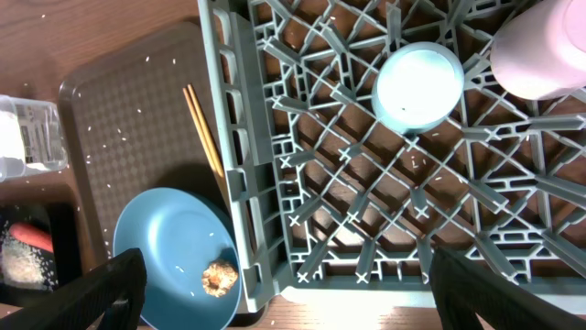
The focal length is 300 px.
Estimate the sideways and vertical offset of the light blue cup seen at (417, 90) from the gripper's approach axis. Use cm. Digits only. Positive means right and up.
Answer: (+8.8, +3.2)
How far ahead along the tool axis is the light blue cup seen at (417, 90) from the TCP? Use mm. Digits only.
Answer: 138
